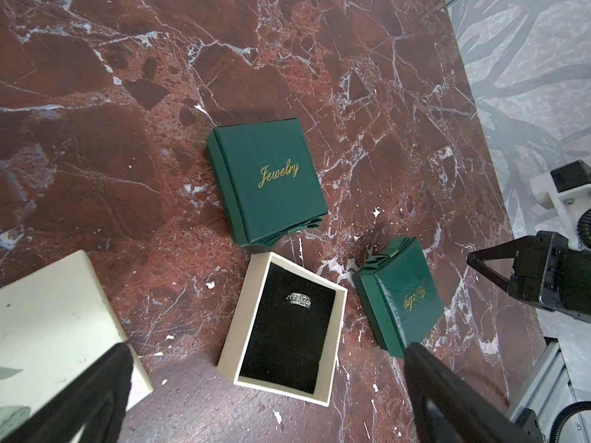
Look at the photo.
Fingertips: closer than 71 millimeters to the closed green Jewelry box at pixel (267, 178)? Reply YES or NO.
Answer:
NO.
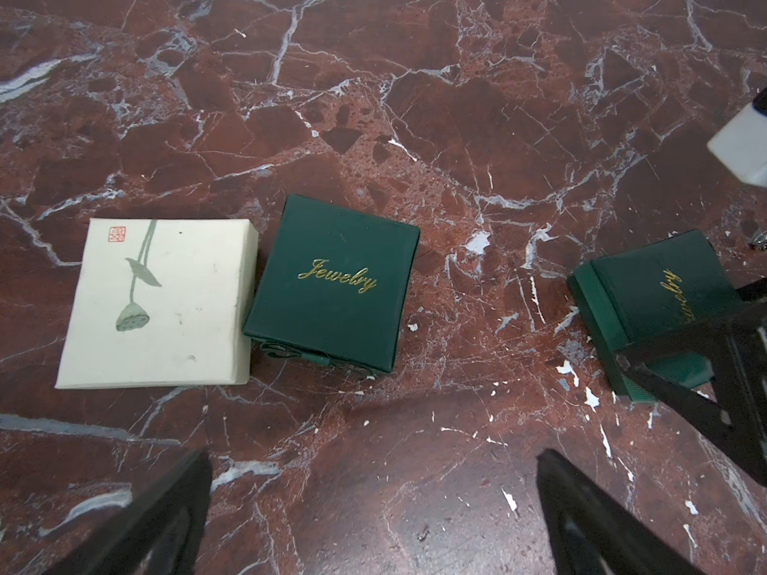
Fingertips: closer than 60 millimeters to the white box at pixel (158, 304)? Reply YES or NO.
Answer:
NO.
